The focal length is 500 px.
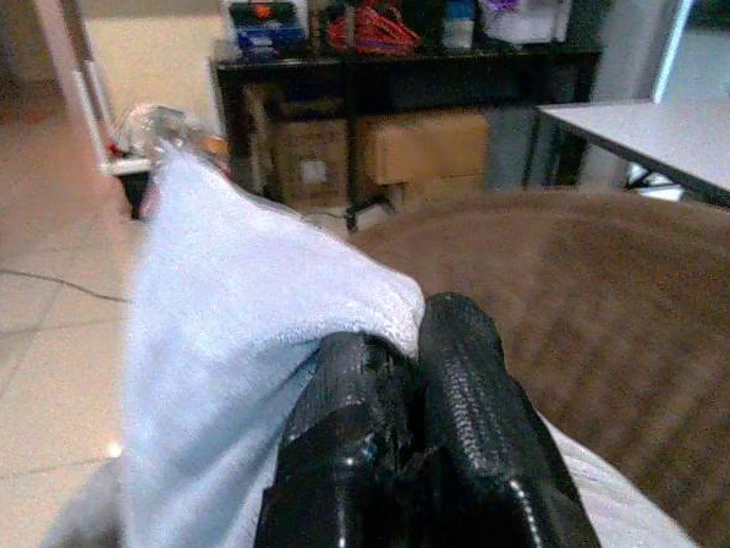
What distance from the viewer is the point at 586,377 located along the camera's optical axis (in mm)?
522

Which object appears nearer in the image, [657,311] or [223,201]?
[223,201]

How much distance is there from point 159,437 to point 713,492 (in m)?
0.469

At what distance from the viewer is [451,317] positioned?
83 mm

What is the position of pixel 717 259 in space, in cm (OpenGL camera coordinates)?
(33.5, 1.3, -47.1)

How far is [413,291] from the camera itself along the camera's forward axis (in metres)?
0.096

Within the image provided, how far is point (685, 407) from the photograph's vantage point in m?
0.439

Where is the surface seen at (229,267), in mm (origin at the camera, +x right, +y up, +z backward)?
(-31, 1, -113)

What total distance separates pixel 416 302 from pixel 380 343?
15 millimetres

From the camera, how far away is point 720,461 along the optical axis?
0.408 metres

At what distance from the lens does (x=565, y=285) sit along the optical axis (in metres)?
0.553

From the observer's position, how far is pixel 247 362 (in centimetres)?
8.9

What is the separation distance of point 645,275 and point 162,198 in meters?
0.491

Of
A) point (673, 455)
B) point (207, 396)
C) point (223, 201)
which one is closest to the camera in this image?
point (207, 396)

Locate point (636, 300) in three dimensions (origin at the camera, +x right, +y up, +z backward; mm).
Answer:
(273, -27, -498)

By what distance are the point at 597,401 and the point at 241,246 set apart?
0.494 metres

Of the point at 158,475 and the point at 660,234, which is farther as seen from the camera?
the point at 660,234

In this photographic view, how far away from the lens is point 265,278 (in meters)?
0.102

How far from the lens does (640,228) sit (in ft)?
1.740

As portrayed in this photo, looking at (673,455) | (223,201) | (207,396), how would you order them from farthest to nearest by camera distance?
(673,455), (223,201), (207,396)

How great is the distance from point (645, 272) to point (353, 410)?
525 mm

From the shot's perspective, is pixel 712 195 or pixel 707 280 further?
pixel 712 195

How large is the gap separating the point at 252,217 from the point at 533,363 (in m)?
0.507
